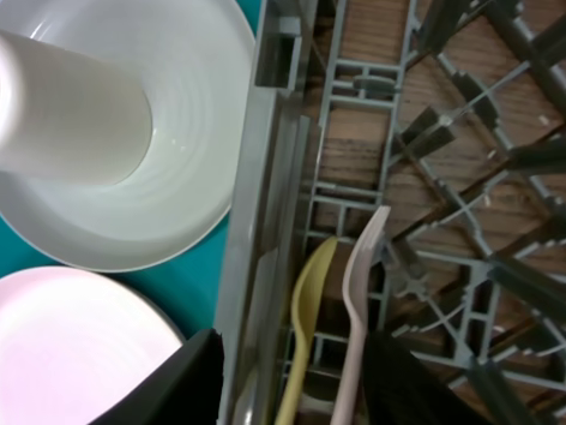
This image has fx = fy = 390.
Input: How far ahead along the tool axis is the dishwasher rack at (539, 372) from the TCP in centimetres?
Output: 6.9 centimetres
Input: Is the gripper more to the left than the white plate at (176, 39) is?
Output: Nope
Input: Say the depth of the pale utensil at (309, 286). I need it in centimetres.
Output: 19.1 centimetres
Input: Estimate how much forward motion is left before the fingertips come level with the white plate at (176, 39). I need it in centimetres.
Output: 17.4 centimetres
